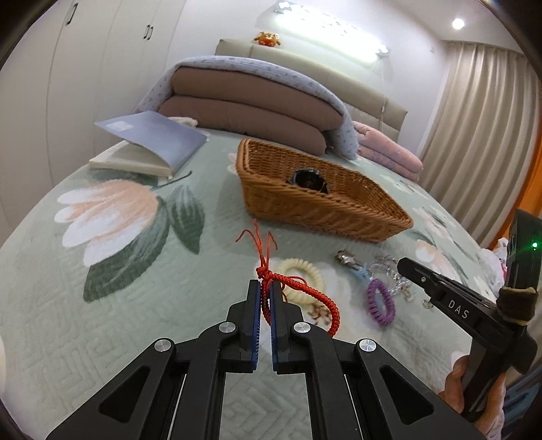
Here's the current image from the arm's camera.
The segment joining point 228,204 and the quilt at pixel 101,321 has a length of 212 mm.
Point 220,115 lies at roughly 595 mm from the camera.
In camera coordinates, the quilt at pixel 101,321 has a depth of 110 mm.
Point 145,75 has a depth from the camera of 1106 mm.
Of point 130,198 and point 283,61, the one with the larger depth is point 283,61.
